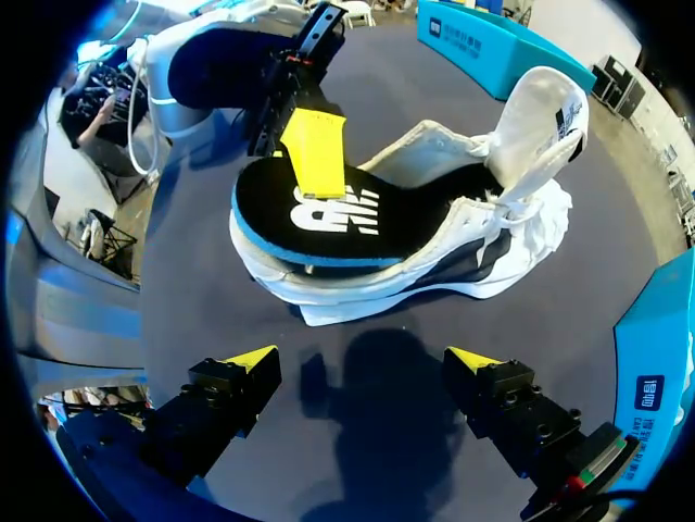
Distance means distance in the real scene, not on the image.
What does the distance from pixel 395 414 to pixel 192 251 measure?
29.0 centimetres

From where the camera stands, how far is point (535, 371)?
16.1 cm

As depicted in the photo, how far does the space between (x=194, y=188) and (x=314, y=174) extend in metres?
0.294

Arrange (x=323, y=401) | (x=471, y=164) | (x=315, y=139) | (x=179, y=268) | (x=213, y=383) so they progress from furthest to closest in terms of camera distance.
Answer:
(x=179, y=268)
(x=323, y=401)
(x=471, y=164)
(x=315, y=139)
(x=213, y=383)

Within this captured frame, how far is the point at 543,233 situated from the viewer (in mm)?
129

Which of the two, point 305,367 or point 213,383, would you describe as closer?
point 213,383

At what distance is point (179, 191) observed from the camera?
0.266 m

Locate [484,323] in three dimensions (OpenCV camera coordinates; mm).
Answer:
(111, 51, 181)

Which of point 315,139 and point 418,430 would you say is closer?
point 315,139

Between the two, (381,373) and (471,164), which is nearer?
(471,164)

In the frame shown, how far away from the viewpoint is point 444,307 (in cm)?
18.9

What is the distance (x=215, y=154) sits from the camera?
0.278 metres

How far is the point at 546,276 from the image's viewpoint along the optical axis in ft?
0.609

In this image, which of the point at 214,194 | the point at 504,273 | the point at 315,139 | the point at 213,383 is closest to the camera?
the point at 213,383

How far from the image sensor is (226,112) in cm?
31.7

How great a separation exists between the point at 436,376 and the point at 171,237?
0.371 m

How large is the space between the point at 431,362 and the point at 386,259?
12.4 centimetres

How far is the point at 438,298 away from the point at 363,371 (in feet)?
0.296

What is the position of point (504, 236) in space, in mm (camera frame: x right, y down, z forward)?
(97, -21, 134)

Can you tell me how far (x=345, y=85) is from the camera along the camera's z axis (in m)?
0.298

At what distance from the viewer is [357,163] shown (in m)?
0.240

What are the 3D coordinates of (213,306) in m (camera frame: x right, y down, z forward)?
(-0.161, 0.042, 0.207)

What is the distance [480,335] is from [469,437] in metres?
0.101
